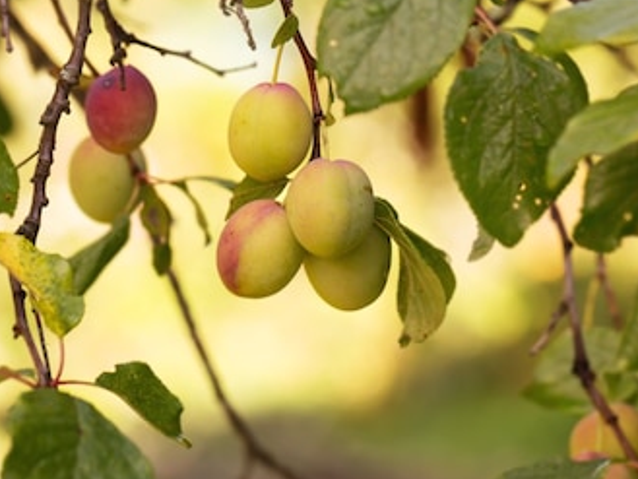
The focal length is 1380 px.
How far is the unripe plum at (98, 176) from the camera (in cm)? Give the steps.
Opposite edges: (92, 138), (92, 220)
Actual size ≈ 4.4 cm
Size in pixels = 220 − 138 = 82 px
Distance from the camera = focal length × actual size ÷ size in pixels = 1380 × 4.4 ÷ 82 = 74.0 cm
